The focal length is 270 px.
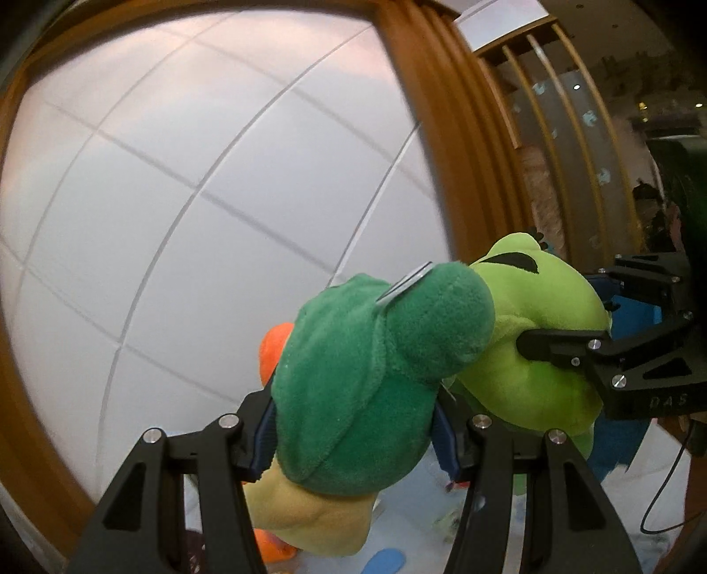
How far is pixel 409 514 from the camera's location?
1.296 feet

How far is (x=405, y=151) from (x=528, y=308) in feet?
2.852

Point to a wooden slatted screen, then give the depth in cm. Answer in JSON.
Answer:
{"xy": [552, 133], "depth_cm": 100.6}

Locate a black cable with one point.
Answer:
(658, 493)

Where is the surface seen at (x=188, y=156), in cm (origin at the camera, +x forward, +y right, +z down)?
(51.8, -40.9, -35.4)

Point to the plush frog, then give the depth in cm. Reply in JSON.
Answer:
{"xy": [515, 386], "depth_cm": 11.2}

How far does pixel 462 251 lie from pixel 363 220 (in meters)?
0.354

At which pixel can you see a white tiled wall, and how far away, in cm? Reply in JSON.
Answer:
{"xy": [199, 199], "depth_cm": 54.8}

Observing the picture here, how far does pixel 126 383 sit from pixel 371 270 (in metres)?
0.745

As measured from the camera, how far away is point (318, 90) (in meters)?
0.657

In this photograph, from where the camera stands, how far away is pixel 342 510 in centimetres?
10.6

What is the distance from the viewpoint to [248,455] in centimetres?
6.6

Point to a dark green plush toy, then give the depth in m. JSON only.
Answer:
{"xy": [371, 380], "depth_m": 0.084}

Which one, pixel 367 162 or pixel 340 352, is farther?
pixel 367 162

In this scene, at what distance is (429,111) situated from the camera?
0.722 m

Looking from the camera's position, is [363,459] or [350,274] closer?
[363,459]

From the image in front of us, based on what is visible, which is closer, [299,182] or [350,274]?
[299,182]

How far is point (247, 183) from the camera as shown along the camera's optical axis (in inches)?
23.60

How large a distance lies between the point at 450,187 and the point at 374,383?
86.4 cm

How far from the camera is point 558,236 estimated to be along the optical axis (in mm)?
1044

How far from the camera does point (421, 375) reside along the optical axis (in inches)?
3.37

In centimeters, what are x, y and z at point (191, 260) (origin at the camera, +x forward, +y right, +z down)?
(55.5, -37.5, -9.0)
